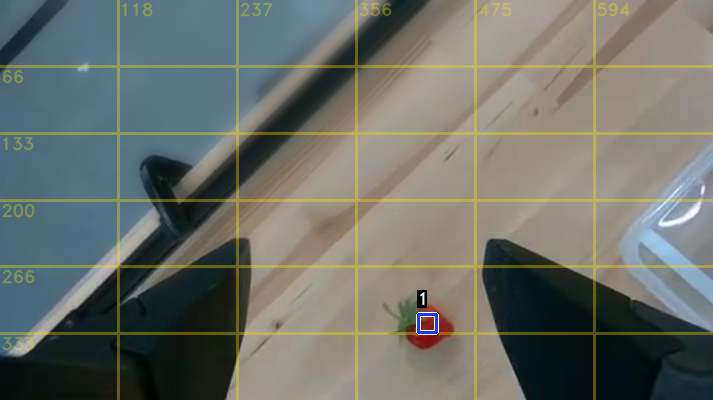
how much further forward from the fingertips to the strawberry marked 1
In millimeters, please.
Approx. 191 millimetres.
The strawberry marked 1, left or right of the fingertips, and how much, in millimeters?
It comes to 56 millimetres to the right.
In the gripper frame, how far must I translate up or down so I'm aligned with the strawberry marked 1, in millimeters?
Around 159 millimetres down, I think.
